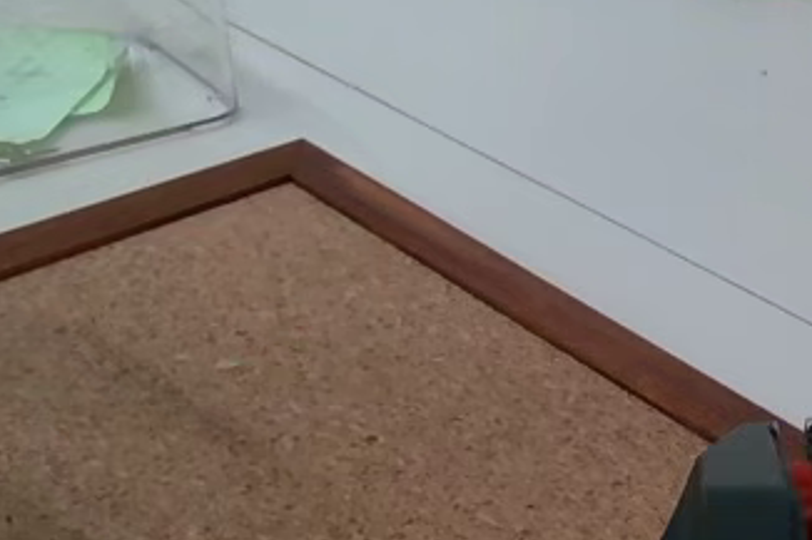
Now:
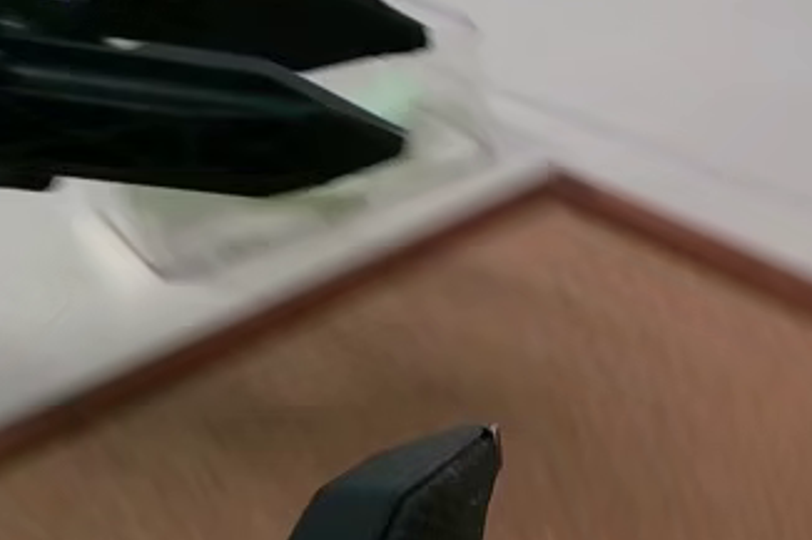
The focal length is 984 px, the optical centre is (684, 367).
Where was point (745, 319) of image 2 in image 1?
[492, 348]
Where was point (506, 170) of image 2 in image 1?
[243, 136]
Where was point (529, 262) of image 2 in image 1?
[243, 253]
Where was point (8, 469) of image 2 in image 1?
out of view
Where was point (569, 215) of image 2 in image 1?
[306, 199]
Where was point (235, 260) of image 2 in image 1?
out of view
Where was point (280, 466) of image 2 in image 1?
out of view
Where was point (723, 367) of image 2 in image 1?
[454, 406]
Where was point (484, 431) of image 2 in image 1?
on the gripper
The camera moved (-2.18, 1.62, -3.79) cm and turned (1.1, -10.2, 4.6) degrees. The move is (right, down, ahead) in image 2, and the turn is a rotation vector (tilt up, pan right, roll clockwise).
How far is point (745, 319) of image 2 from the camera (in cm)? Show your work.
In image 1: (492, 348)
Lens distortion: small
Corrected for the turn = (492, 348) rotated by (-1.1, 10.2, -4.6) degrees = (669, 375)
Shift in x = 669 - 745 = -76 px
Pixels from centre = 669 - 684 = -15 px
Depth = (focal length · move right - pixels from centre · move ahead) / shift = (984 · (-2.18) - (-15) · (-3.79)) / (-76) = (-2145.12 - 56.85) / (-76) = -2201.97 / (-76) = 29.0 cm
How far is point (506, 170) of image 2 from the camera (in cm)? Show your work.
In image 1: (243, 136)
Lens distortion: small
Corrected for the turn = (243, 136) rotated by (-1.1, 10.2, -4.6) degrees = (426, 196)
Shift in x = 426 - 506 = -80 px
Pixels from centre = 426 - 684 = -258 px
Depth = (focal length · move right - pixels from centre · move ahead) / shift = (984 · (-2.18) - (-258) · (-3.79)) / (-80) = (-2145.12 - 977.82) / (-80) = -3122.94 / (-80) = 39.0 cm
